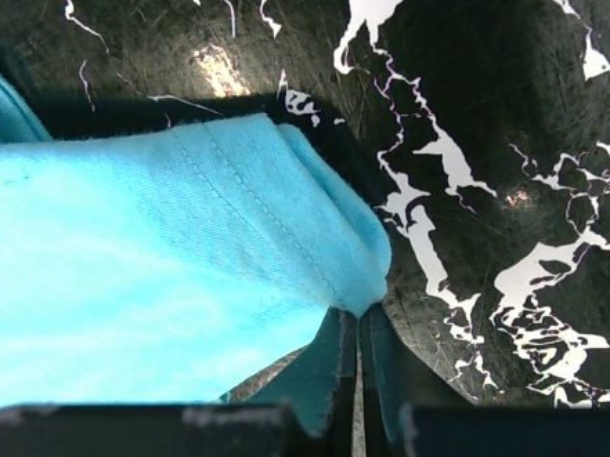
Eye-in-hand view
The distance from the camera to the fabric located at column 125, row 249 comes out to 13.6cm.
Pixel column 342, row 283 has a depth from the camera of 13.1cm.
The distance of the fabric located at column 125, row 249 from pixel column 422, row 108 is about 7.8cm.
The estimated depth of pixel column 353, row 329 from the camera is 11.8cm.
Along the optical axis, pixel column 383, row 283 lies beyond pixel column 558, row 40 by 3.0cm.
The distance separating pixel column 383, row 283 and pixel column 295, row 211 is roughly 3.0cm.
In this image, the depth of pixel column 317, row 343 is roughly 10.9cm.
